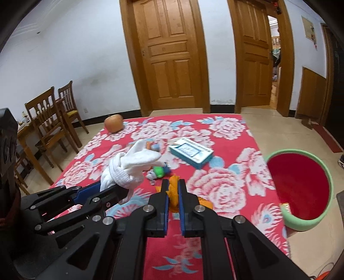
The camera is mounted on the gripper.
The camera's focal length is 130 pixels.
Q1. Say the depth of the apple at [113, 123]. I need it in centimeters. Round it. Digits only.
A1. 41

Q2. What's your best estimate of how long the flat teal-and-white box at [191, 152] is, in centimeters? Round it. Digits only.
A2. 9

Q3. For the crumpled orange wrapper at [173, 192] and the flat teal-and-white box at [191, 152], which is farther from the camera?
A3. flat teal-and-white box

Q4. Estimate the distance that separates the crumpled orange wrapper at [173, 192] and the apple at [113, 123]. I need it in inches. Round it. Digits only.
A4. 15

